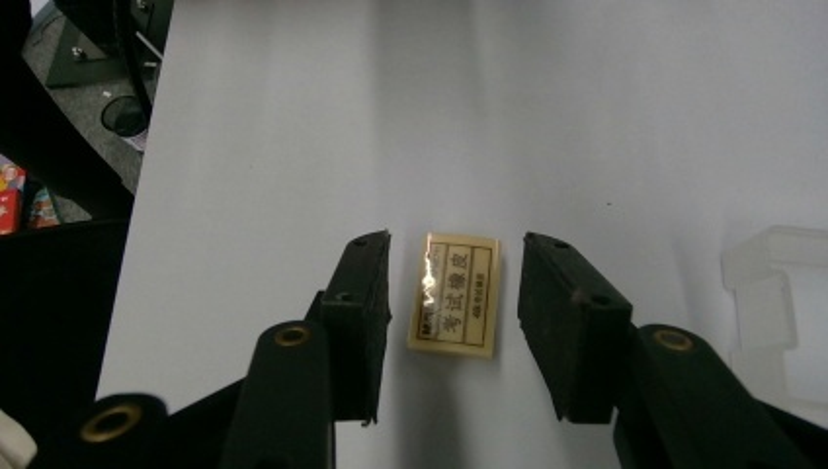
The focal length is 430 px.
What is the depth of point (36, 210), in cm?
86.8
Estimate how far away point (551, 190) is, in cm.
13.9
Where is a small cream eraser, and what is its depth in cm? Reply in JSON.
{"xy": [457, 280], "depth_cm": 11.8}
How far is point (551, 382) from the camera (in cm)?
8.0
